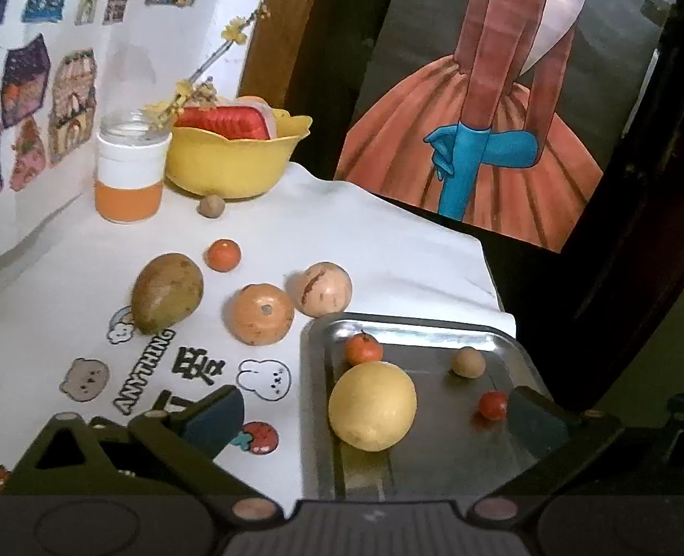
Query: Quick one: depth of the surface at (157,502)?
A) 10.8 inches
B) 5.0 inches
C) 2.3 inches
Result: C) 2.3 inches
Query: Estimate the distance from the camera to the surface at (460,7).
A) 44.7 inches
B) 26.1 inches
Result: B) 26.1 inches
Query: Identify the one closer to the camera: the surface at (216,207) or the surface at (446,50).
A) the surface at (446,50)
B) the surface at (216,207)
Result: B) the surface at (216,207)
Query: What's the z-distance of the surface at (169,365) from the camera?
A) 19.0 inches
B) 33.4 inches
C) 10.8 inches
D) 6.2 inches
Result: C) 10.8 inches
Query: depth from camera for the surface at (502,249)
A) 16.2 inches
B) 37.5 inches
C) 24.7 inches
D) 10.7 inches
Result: B) 37.5 inches
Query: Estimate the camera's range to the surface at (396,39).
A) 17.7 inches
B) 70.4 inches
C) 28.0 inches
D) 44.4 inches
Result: C) 28.0 inches
